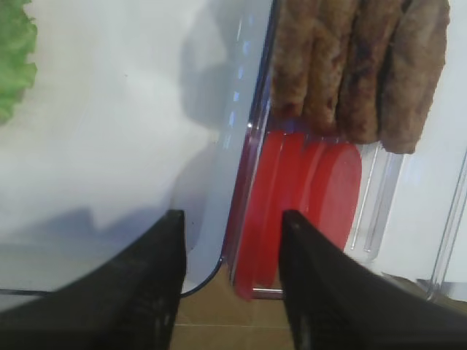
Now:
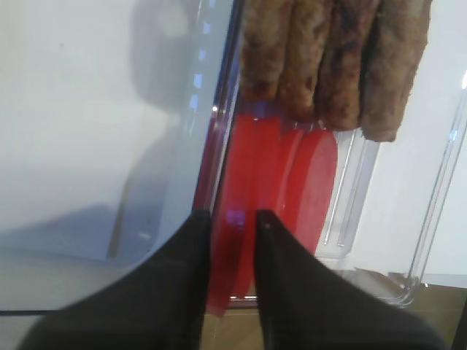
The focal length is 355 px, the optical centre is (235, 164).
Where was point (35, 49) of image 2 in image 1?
[105, 80]
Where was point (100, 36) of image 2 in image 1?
[155, 67]
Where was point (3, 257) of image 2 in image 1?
[74, 249]
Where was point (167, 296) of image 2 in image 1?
on the gripper
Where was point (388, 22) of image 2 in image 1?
[399, 50]
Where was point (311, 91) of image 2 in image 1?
[331, 110]
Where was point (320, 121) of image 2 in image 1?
[344, 136]
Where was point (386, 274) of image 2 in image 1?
[412, 280]
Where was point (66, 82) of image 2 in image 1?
[127, 105]
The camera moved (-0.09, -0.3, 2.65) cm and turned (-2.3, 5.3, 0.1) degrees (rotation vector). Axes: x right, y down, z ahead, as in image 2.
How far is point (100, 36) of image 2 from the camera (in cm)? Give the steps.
Same point in image 1: (155, 67)
Lens distortion: small
Corrected for the turn = (155, 67) rotated by (2.3, -5.3, -0.1) degrees = (118, 49)
Parallax in x = 118 - 100 = 18 px
Pixels from centre = 118 - 235 = -117 px
Depth = (focal length * move right - pixels from centre * move ahead) / parallax = (355 * (-0.09) - (-117) * 2.65) / 18 = (-31.95 - (-310.05)) / 18 = 278.1 / 18 = 15.5 cm
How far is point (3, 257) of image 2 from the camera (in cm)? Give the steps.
Same point in image 1: (74, 249)
Lens distortion: small
Corrected for the turn = (74, 249) rotated by (2.3, -5.3, -0.1) degrees = (34, 238)
Parallax in x = 34 - 3 = 31 px
Pixels from centre = 34 - 235 = -201 px
Depth = (focal length * move right - pixels from centre * move ahead) / parallax = (355 * (-0.09) - (-201) * 2.65) / 31 = (-31.95 - (-532.65)) / 31 = 500.7 / 31 = 16.2 cm
